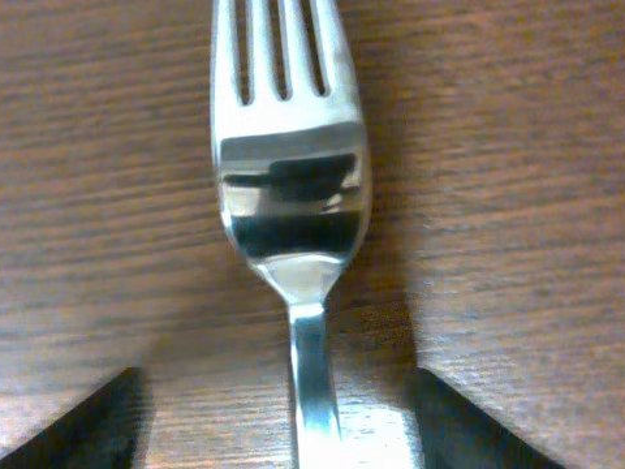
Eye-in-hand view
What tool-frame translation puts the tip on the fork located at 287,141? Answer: Right 0.2 cm, then up 5.5 cm, then back 0.0 cm
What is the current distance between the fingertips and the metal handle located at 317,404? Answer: About 1.0 cm
